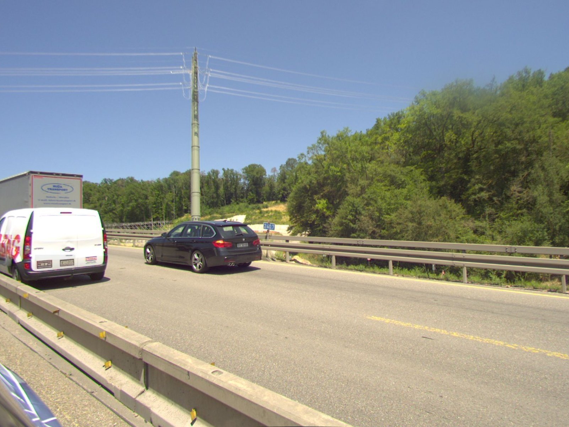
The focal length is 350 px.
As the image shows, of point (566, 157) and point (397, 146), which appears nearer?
point (566, 157)

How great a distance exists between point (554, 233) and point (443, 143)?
25508 mm

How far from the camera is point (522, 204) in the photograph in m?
49.1

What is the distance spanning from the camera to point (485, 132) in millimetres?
44321

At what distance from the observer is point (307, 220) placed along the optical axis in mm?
69736

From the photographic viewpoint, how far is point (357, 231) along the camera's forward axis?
50931 mm

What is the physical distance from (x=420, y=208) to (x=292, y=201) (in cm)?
3609

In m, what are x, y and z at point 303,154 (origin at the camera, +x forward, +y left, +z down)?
(70.24, -3.79, -11.30)

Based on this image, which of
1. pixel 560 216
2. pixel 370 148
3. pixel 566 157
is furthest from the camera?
pixel 370 148

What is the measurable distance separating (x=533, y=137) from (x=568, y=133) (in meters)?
5.15

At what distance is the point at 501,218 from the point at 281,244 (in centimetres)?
4628

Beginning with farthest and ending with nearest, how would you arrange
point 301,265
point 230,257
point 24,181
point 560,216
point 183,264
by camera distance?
point 560,216 > point 24,181 > point 301,265 > point 183,264 > point 230,257

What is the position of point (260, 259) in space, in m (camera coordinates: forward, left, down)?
(8.78, 0.57, 1.11)

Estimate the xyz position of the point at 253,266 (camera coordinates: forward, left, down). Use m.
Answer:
(8.61, 0.73, 1.24)

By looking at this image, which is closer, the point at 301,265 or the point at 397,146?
the point at 301,265

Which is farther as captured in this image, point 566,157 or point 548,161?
point 566,157

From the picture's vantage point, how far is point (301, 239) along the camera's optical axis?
12.2 meters

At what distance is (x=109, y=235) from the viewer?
728 centimetres

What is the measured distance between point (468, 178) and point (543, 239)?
20314mm

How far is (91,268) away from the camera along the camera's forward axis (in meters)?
7.08

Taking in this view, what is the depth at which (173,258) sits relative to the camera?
430 inches

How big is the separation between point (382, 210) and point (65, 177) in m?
39.6

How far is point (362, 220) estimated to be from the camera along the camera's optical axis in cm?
4973
